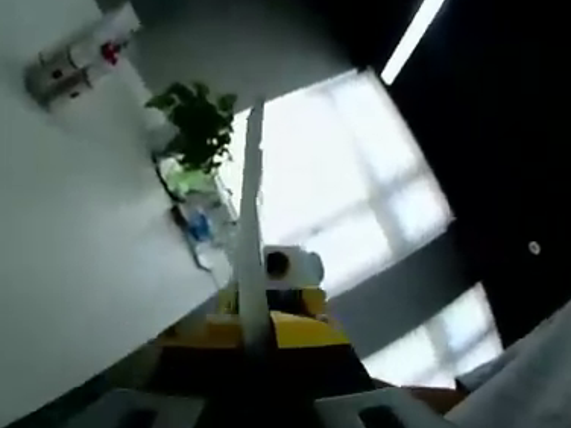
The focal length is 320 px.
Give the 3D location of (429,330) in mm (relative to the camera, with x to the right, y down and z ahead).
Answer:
(1299, 1083, 2590)

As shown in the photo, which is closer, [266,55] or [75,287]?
[75,287]

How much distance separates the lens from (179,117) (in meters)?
1.114

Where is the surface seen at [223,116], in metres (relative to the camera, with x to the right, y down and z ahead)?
(-0.242, -0.384, 1.212)

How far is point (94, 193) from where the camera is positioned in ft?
1.534

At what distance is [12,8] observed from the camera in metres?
0.280

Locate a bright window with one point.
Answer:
[347, 184]

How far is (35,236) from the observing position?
264 millimetres

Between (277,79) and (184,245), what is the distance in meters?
2.199

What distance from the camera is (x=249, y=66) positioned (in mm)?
2733

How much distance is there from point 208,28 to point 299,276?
3160mm

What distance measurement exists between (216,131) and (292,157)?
1.543 meters

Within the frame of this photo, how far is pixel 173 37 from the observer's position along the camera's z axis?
265.8cm

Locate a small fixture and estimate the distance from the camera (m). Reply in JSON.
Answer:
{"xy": [81, 62], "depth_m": 0.336}

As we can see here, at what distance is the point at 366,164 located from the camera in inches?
109.04

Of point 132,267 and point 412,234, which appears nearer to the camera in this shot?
point 132,267

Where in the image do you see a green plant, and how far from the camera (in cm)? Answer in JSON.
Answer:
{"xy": [196, 123], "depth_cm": 115.1}

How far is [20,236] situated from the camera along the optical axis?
23.7cm

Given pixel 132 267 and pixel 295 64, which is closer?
pixel 132 267

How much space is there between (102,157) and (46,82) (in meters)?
0.258
